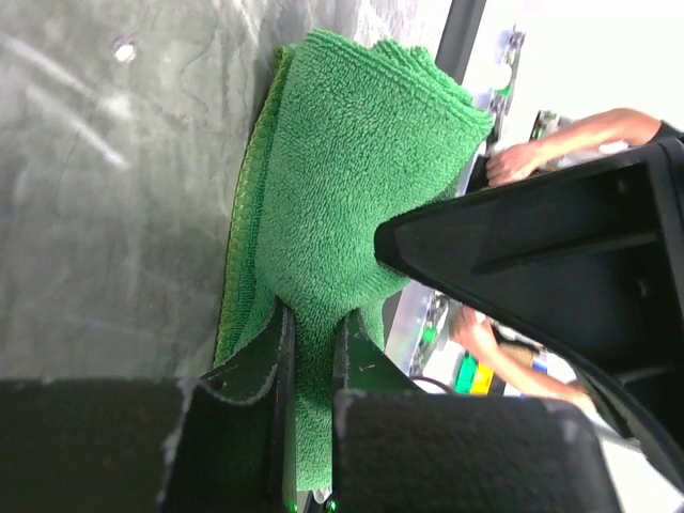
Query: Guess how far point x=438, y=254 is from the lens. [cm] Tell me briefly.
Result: The camera is separated from point x=438, y=254 by 13.0 centimeters.
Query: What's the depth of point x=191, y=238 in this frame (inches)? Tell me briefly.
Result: Seen from the camera, point x=191, y=238 lies at a depth of 4.7 inches.
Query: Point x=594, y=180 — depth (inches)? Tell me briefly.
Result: The distance from the camera to point x=594, y=180 is 4.7 inches.
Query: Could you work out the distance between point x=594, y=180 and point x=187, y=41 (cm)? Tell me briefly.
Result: distance from point x=594, y=180 to point x=187, y=41 is roughly 11.5 centimeters
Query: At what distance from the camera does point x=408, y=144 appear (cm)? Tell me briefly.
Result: From the lens, point x=408, y=144 is about 11.9 centimeters away.
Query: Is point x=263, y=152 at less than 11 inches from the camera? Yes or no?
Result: yes
